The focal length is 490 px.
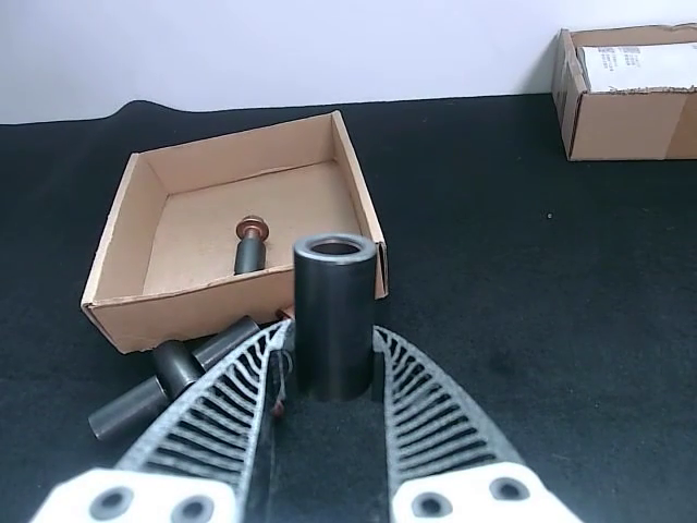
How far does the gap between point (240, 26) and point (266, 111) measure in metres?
0.076

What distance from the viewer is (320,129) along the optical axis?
0.369m

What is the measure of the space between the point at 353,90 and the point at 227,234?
195 millimetres

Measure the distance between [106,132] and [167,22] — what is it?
122mm

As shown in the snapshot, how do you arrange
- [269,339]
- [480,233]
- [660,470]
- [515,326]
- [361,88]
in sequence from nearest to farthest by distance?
[269,339], [660,470], [515,326], [480,233], [361,88]

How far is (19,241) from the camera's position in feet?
1.221

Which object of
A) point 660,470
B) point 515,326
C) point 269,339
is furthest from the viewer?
point 515,326

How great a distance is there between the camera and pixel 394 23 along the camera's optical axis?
15.94 inches

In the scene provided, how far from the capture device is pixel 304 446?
0.229 meters

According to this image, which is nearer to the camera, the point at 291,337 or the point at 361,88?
the point at 291,337

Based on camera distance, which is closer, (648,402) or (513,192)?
(648,402)

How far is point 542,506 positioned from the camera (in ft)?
0.244

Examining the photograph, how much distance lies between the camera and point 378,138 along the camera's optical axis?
1.350 feet

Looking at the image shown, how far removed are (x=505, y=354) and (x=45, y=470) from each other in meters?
0.229

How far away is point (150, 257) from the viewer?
1.062ft

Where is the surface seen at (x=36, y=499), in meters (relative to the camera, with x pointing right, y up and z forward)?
(-0.141, -0.113, 0.227)

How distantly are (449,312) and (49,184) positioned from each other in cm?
35.8

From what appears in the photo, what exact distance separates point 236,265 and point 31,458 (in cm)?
13.9

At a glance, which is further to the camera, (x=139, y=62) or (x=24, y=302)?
(x=139, y=62)

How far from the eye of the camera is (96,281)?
0.255 metres

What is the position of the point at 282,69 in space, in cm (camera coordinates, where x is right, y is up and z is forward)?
(-5.4, 16.6, 44.6)

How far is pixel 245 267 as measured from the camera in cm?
28.7

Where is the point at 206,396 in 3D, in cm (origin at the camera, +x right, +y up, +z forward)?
(-2.8, -2.9, 10.1)
